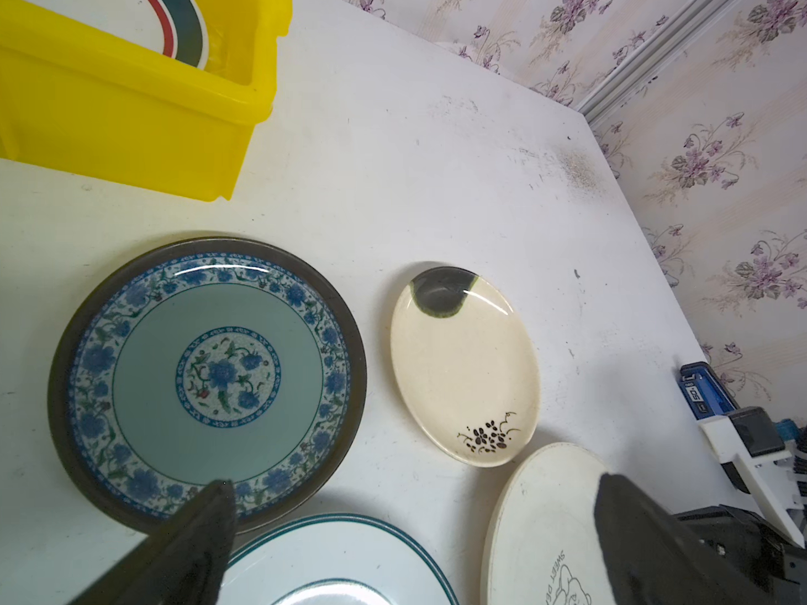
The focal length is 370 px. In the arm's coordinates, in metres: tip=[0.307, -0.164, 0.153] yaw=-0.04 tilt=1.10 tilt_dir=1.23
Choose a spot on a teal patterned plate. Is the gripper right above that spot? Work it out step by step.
Teal patterned plate: pixel (211, 371)
Going straight down, the gripper lands at: (286, 518)
Gap right in the picture ≈ -0.051 m
Gap up in the picture ≈ 0.066 m
Picture right, in the arm's axes = (cos(yaw), sin(yaw)) = (cos(-0.04), sin(-0.04)) = (0.999, -0.040)
Picture up, in the arm's axes = (-sin(yaw), cos(yaw)) = (0.040, 0.999)
Move = gap right × picture right + gap up × picture up = -0.051 × (0.999, -0.040) + 0.066 × (0.040, 0.999) = (-0.048, 0.068) m
New position = tip + move = (0.307, -0.164) + (-0.048, 0.068) = (0.259, -0.096) m
Distance to move = √((-0.048)² + 0.068²) = 0.083 m
Lined up (within 0.02 m)? 0.083 ≥ 0.02, so no
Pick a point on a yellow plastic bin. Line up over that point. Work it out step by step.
Yellow plastic bin: pixel (15, 84)
Going straight down, the gripper lands at: (286, 518)
Gap right in the picture ≈ -0.153 m
Gap up in the picture ≈ 0.146 m
Picture right, in the arm's axes = (cos(yaw), sin(yaw)) = (cos(-0.04), sin(-0.04)) = (0.999, -0.040)
Picture up, in the arm's axes = (-sin(yaw), cos(yaw)) = (0.040, 0.999)
Move = gap right × picture right + gap up × picture up = -0.153 × (0.999, -0.040) + 0.146 × (0.040, 0.999) = (-0.147, 0.152) m
New position = tip + move = (0.307, -0.164) + (-0.147, 0.152) = (0.160, -0.012) m
Distance to move = √((-0.147)² + 0.152²) = 0.211 m
Lined up to begin with (within 0.02 m)? 0.211 ≥ 0.02, so no
